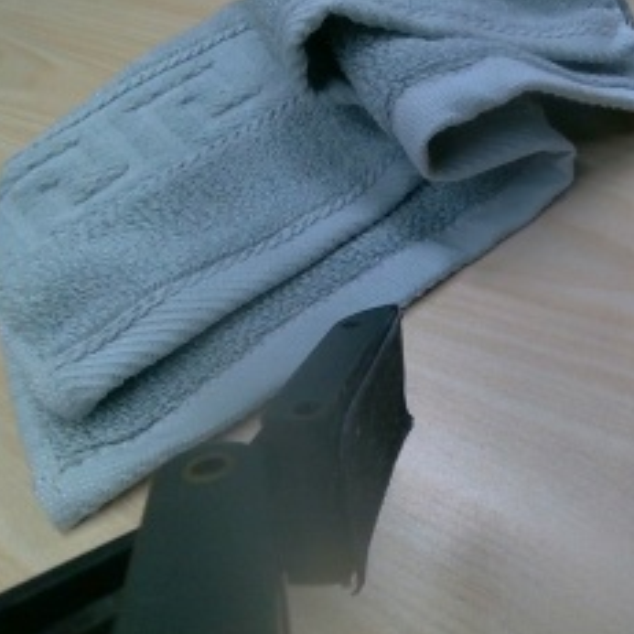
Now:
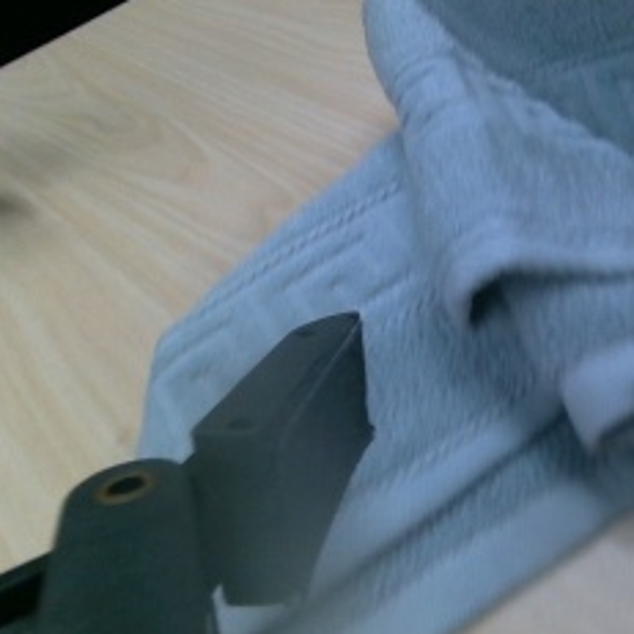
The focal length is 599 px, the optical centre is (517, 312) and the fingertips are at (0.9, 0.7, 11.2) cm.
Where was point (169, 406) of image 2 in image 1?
[17, 217]
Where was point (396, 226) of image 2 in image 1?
[246, 55]
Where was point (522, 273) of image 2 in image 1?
[348, 19]
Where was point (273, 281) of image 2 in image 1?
[122, 105]
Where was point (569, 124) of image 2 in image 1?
out of view
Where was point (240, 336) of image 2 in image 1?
[90, 151]
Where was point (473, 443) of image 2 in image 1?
[329, 219]
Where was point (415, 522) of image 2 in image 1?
[276, 281]
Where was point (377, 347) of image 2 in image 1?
[232, 149]
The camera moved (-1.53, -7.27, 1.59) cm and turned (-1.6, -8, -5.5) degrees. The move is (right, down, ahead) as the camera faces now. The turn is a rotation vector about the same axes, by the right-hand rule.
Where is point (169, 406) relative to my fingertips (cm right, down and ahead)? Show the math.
Match in image 1: (17, 217)
Lens distortion: small
Without the rotation = (17, 217) rotated by (1.6, 8, 5.5) degrees = (153, 170)
Shift in y = 170 - 406 = -236 px
Pixels from centre = 170 - 312 = -142 px
Depth = (focal length * move down - pixels from centre * move ahead) / shift = (599 * (-7.27) - (-142) * 1.59) / (-236) = (-4354.73 - (-225.78)) / (-236) = -4128.95 / (-236) = 17.5 cm
Right of the camera = (x - centre x) * depth / focal length = (169 - 517) * 17.5 / 599 = -10.2 cm
Down from the camera = (y - centre y) * depth / focal length = (406 - 312) * 17.5 / 599 = 2.7 cm
From the fingertips = (right, down, depth) - fingertips = (-10.2, 2.7, 17.5) - (0.9, 0.7, 11.2) = (-11.1, 2.0, 6.3) cm
Between the fingers? no
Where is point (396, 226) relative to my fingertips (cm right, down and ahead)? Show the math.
Match in image 1: (246, 55)
Lens distortion: small
Without the rotation = (246, 55) rotated by (1.6, 8, 5.5) degrees = (364, 28)
Shift in y = 28 - 226 = -198 px
Pixels from centre = 28 - 312 = -284 px
Depth = (focal length * move down - pixels from centre * move ahead) / shift = (599 * (-7.27) - (-284) * 1.59) / (-198) = (-4354.73 - (-451.56)) / (-198) = -3903.17 / (-198) = 19.7 cm
Right of the camera = (x - centre x) * depth / focal length = (396 - 517) * 19.7 / 599 = -4.0 cm
Down from the camera = (y - centre y) * depth / focal length = (226 - 312) * 19.7 / 599 = -2.8 cm
From the fingertips = (right, down, depth) - fingertips = (-4.0, -2.8, 19.7) - (0.9, 0.7, 11.2) = (-4.9, -3.5, 8.5) cm
Between the fingers? no
